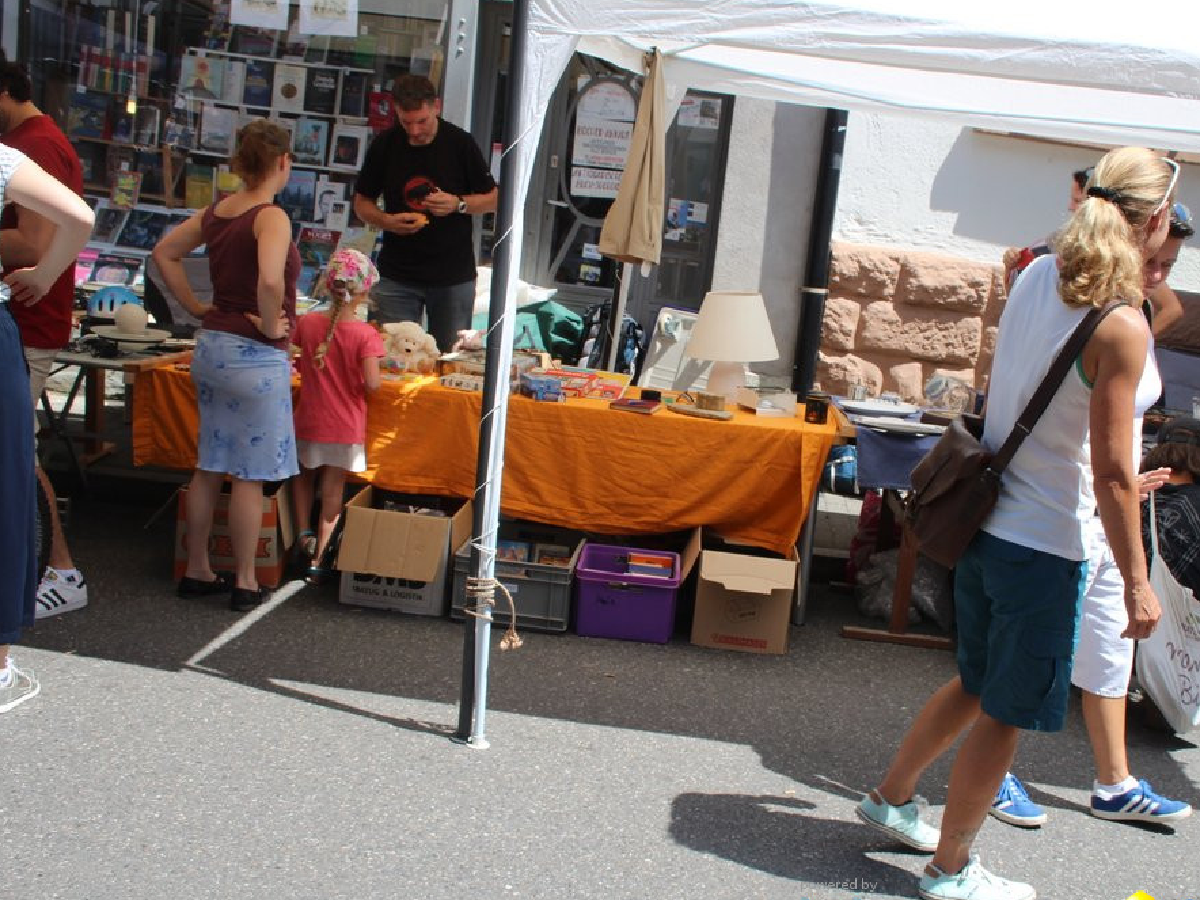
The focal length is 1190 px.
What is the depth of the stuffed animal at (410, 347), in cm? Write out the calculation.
Opposite edges: (384, 354), (440, 354)
Physical size ≈ 23.4 cm
Apparent size = 440 − 384 = 56 px
Depth = focal length × physical size ÷ apparent size = 1190 × 23.4 ÷ 56 = 497.2 cm
